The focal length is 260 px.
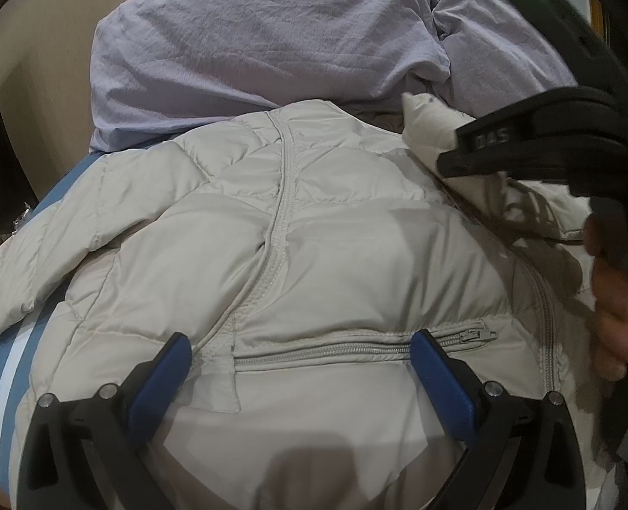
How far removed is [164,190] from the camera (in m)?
0.17

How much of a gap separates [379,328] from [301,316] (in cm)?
3.2

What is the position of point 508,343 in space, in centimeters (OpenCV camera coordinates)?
(8.8, 3.8, 8.9)

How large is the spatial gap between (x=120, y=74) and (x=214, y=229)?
1.320 ft

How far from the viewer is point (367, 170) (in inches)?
8.21

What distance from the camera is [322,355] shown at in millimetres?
95

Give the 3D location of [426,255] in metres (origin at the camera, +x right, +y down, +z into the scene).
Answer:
(0.054, 0.000, 0.117)

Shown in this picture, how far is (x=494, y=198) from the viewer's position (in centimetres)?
13.1

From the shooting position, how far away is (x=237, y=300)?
4.56 inches

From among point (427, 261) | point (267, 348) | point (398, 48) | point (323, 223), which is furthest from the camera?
point (398, 48)

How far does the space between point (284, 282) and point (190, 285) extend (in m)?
0.05

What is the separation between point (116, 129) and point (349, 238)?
1.371 feet

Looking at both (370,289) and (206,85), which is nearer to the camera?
(370,289)

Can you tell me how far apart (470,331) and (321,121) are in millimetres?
269

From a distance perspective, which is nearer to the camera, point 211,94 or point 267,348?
point 267,348

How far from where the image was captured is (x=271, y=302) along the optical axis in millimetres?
113

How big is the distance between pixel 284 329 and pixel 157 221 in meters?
0.11

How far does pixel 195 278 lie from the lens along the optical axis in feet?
0.40

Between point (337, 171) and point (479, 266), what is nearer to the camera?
point (479, 266)

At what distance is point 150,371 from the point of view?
0.07m

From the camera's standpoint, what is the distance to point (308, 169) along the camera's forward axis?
0.679 ft

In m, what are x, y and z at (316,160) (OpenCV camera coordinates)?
(0.003, -0.082, 0.218)

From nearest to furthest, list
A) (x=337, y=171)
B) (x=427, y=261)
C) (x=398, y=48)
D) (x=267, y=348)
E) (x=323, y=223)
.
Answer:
(x=267, y=348), (x=427, y=261), (x=323, y=223), (x=337, y=171), (x=398, y=48)
